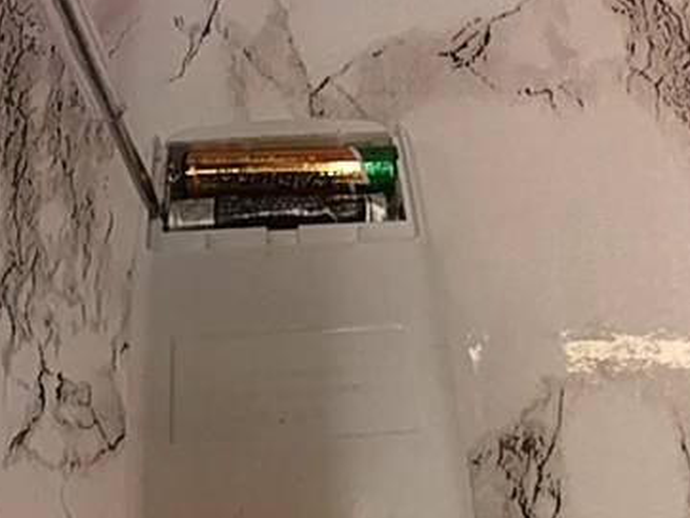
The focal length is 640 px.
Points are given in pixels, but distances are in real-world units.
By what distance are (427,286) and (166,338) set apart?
0.144 feet

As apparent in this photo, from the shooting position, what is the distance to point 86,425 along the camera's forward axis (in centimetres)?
15.0

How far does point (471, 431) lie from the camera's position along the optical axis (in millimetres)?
126

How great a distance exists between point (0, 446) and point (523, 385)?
5.46 inches

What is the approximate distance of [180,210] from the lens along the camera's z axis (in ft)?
0.38

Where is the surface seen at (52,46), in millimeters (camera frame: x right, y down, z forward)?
(-89, -67, 177)

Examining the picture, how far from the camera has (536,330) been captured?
12.6 centimetres

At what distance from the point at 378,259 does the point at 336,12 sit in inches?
2.94

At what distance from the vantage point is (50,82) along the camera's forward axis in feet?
0.57

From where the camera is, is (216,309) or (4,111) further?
(4,111)

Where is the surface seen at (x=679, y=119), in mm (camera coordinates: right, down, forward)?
(72, -31, 125)

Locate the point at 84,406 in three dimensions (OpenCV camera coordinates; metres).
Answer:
(-0.066, 0.037, 0.151)

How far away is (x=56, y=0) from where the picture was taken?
0.08 metres

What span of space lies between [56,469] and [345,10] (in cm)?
13.9

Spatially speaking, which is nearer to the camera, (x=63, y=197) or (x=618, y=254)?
(x=618, y=254)

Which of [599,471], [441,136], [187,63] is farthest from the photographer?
[187,63]

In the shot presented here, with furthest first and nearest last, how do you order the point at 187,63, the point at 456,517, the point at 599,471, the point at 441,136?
the point at 187,63
the point at 441,136
the point at 599,471
the point at 456,517

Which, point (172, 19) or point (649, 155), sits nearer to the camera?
point (649, 155)

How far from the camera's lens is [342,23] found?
0.493 ft

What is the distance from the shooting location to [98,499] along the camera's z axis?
146 millimetres

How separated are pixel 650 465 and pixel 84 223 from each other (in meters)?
0.15

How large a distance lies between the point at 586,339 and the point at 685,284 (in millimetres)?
24

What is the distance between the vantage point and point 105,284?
15.5 cm
